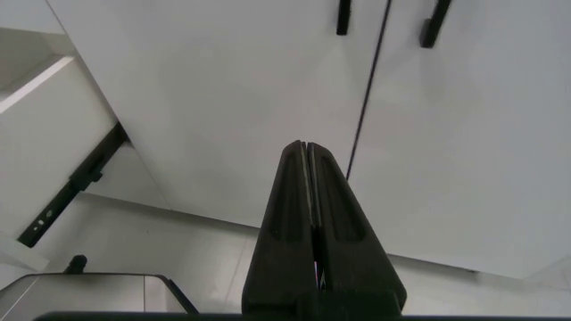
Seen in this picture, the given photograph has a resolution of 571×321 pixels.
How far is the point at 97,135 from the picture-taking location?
1.607ft

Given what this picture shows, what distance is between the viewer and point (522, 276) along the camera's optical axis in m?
0.58

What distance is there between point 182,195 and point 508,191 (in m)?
0.61

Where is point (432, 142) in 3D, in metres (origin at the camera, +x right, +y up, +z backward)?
(0.191, 0.022, -0.376)

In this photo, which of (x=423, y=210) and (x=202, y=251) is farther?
(x=202, y=251)

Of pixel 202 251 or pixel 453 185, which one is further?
pixel 202 251

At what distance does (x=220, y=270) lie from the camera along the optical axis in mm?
713

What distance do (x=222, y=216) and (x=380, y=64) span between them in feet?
1.71

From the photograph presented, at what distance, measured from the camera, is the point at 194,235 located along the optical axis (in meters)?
0.77

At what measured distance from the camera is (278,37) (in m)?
0.32

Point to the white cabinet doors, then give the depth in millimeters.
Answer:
(267,98), 390 millimeters

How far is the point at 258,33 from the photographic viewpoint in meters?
0.32

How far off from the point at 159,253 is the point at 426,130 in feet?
2.23

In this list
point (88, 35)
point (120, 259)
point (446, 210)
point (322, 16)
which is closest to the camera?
point (322, 16)

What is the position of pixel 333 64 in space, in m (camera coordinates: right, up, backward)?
(0.056, 0.108, -0.332)

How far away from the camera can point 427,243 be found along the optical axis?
0.57 m

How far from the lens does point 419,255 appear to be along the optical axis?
1.996 feet

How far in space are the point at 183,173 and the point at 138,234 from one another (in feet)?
1.01
